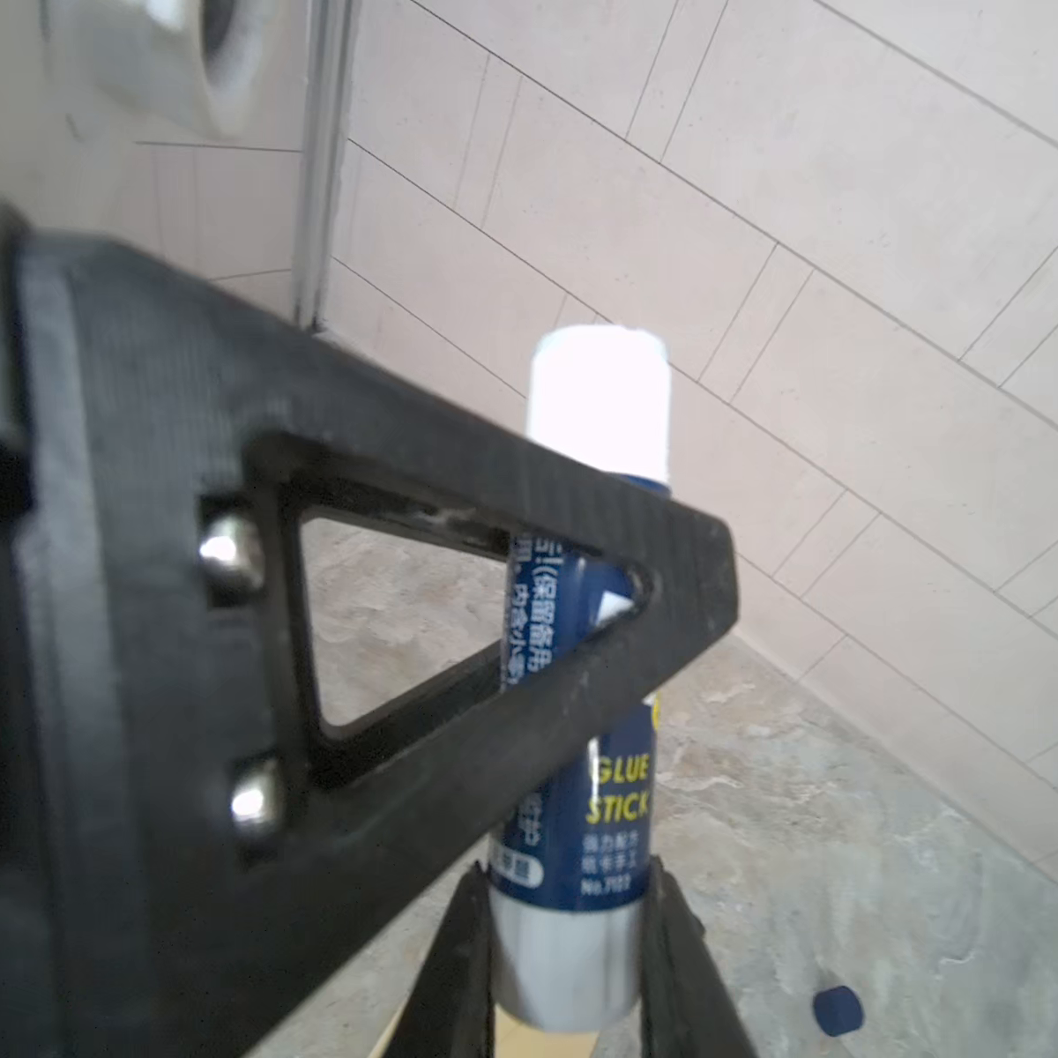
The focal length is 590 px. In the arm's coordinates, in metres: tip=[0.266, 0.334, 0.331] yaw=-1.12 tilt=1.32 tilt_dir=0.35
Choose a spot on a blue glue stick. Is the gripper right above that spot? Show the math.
Blue glue stick: at (615, 796)
Where the gripper would land: (564, 911)
Offset right in the image ≈ -0.002 m
Offset up in the image ≈ 0.005 m
Image right, in the arm's axes = (cos(yaw), sin(yaw)) = (cos(-1.12), sin(-1.12)) = (0.436, -0.900)
Image up, in the arm's axes = (-sin(yaw), cos(yaw)) = (0.900, 0.436)
Move = offset right × image right + offset up × image up = -0.002 × (0.436, -0.900) + 0.005 × (0.900, 0.436) = (0.004, 0.004) m
New position = tip + move = (0.266, 0.334) + (0.004, 0.004) = (0.270, 0.338) m
Length of the move = √(0.004² + 0.004²) = 0.006 m
Lined up (within 0.02 m)? 0.006 < 0.02, so yes
